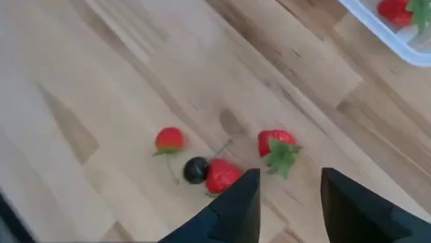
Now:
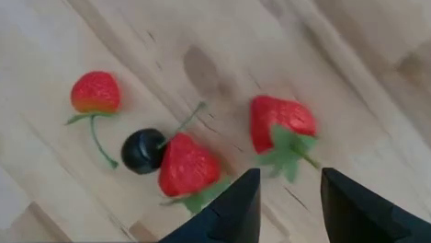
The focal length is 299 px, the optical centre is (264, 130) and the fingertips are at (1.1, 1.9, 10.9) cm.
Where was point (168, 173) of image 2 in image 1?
[212, 177]
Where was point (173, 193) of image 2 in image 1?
[215, 192]
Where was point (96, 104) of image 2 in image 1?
[168, 145]
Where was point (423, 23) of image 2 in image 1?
[346, 84]
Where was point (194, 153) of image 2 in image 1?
[226, 167]
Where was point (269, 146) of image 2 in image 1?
[268, 153]
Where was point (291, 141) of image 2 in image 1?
[282, 151]
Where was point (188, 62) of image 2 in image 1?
[222, 117]
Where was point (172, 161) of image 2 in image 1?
[214, 171]
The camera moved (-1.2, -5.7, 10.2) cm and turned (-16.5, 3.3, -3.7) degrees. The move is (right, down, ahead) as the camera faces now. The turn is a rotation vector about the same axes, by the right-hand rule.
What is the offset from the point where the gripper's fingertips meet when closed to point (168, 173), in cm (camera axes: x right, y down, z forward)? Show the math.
Match in image 1: (212, 177)
Lens distortion: small
Corrected for the turn = (212, 177) rotated by (16.5, -3.3, 3.7) degrees = (194, 86)
Parallax in y = 86 − 173 = -87 px
Pixels from centre = 86 − 130 = -44 px
Depth = (focal length × move down − pixels from centre × move ahead) ÷ parallax = (299 × (-5.7) − (-44) × 10.2) ÷ (-87) = (-1704.3 − (-448.8)) ÷ (-87) = -1255.5 ÷ (-87) = 14.4 cm
Right of the camera = (x − centre x) × depth ÷ focal length = (168 − 264) × 14.4 ÷ 299 = -4.6 cm
Down from the camera = (y − centre y) × depth ÷ focal length = (173 − 130) × 14.4 ÷ 299 = 2.1 cm
From the fingertips = (right, down, depth) − fingertips = (-4.6, 2.1, 14.4) − (1.1, 1.9, 10.9) = (-5.7, 0.2, 3.5) cm
If I closed now, would that point be between the fingertips? no
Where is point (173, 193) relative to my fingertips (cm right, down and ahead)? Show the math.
Match in image 1: (215, 192)
Lens distortion: small
Corrected for the turn = (215, 192) rotated by (16.5, -3.3, 3.7) degrees = (197, 101)
Parallax in y = 101 − 193 = -92 px
Pixels from centre = 101 − 130 = -29 px
Depth = (focal length × move down − pixels from centre × move ahead) ÷ parallax = (299 × (-5.7) − (-29) × 10.2) ÷ (-92) = (-1704.3 − (-295.8)) ÷ (-92) = -1408.5 ÷ (-92) = 15.3 cm
Right of the camera = (x − centre x) × depth ÷ focal length = (173 − 264) × 15.3 ÷ 299 = -4.7 cm
Down from the camera = (y − centre y) × depth ÷ focal length = (193 − 130) × 15.3 ÷ 299 = 3.2 cm
From the fingertips = (right, down, depth) − fingertips = (-4.7, 3.2, 15.3) − (1.1, 1.9, 10.9) = (-5.8, 1.3, 4.4) cm
If I closed now, would that point be between the fingertips? no
